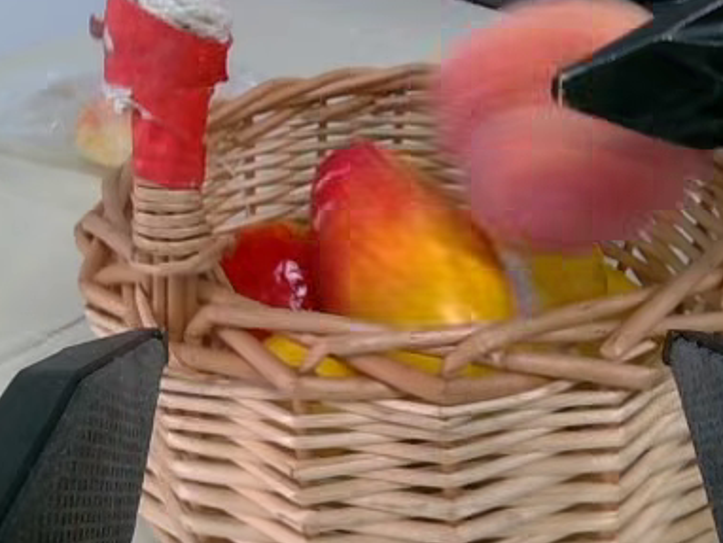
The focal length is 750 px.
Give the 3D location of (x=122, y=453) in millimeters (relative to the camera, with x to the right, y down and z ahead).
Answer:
(-27, 21, 84)

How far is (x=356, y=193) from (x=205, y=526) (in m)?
0.106

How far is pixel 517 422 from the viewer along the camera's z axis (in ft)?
0.488

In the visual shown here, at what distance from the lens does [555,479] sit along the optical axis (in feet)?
0.520

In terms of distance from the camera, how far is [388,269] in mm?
206

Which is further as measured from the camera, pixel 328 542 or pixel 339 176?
pixel 339 176

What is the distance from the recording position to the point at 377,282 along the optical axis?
0.206m

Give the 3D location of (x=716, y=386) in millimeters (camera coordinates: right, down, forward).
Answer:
(45, 15, 93)

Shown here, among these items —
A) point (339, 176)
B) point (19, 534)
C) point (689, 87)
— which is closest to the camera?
point (19, 534)

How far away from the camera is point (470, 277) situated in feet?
0.663

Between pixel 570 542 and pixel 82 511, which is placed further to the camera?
pixel 570 542

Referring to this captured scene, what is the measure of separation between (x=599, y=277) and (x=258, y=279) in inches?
4.09

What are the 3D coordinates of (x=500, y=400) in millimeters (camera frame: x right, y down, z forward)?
(27, 25, 145)

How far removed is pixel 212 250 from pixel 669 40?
3.61 inches

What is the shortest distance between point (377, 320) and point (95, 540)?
132mm

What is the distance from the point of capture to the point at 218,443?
0.533 ft

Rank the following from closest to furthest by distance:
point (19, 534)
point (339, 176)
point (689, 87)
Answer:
point (19, 534), point (689, 87), point (339, 176)

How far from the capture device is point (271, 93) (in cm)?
30.5

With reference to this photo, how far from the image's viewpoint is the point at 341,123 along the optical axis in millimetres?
311

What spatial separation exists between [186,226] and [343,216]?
80mm

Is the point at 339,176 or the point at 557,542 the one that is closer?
the point at 557,542

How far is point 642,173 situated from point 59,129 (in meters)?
0.429

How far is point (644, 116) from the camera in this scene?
0.445 feet
